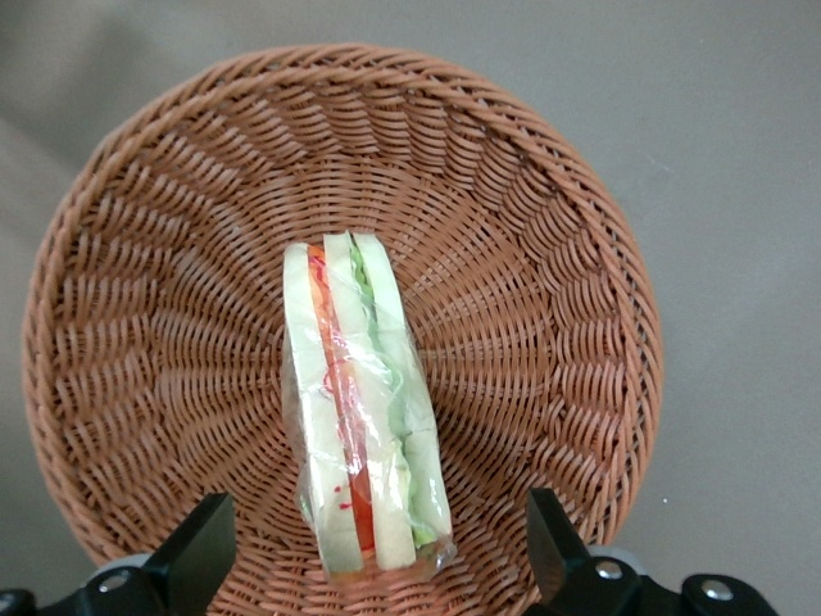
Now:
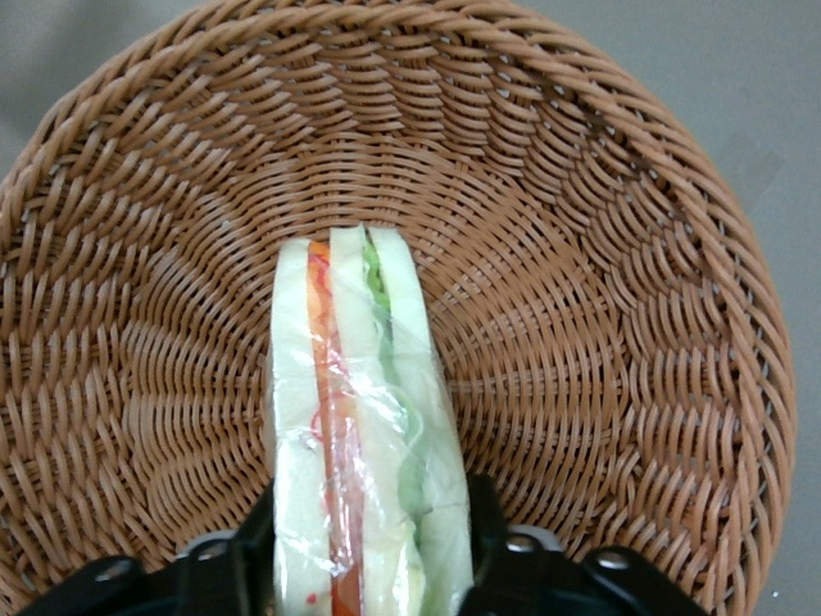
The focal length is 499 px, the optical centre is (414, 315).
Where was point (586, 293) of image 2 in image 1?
[523, 280]
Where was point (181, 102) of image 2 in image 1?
[202, 135]
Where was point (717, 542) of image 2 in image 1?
[611, 457]
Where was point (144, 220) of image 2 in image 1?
[168, 227]
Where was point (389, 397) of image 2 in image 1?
[377, 361]
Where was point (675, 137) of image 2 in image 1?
[580, 170]
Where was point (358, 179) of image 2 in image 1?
[344, 193]
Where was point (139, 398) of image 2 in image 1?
[168, 372]
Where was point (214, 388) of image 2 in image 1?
[233, 362]
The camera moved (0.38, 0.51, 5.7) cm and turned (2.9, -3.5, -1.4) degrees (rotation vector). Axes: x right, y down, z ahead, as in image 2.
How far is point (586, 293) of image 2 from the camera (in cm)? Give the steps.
Match in image 1: (523, 280)
Lens distortion: small
With the camera's turn undone = (523, 280) rotated by (-2.9, 3.5, 1.4) degrees = (556, 308)
Disparity in x = 556 − 586 = -30 px
Pixels from centre = 556 − 414 = 142 px
Depth = (focal length × move right − pixels from centre × move ahead) ÷ disparity = (499 × 0.38 − 142 × 5.7) ÷ (-30) = (189.62 − 809.4) ÷ (-30) = -619.78 ÷ (-30) = 20.7 cm
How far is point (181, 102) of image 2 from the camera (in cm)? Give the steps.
Match in image 1: (202, 135)
Lens distortion: small
With the camera's turn undone = (202, 135) rotated by (-2.9, 3.5, 1.4) degrees = (244, 162)
Disparity in x = 244 − 181 = 63 px
Pixels from centre = 244 − 414 = -170 px
Depth = (focal length × move right − pixels from centre × move ahead) ÷ disparity = (499 × 0.38 − (-170) × 5.7) ÷ 63 = (189.62 − (-969)) ÷ 63 = 1158.62 ÷ 63 = 18.4 cm
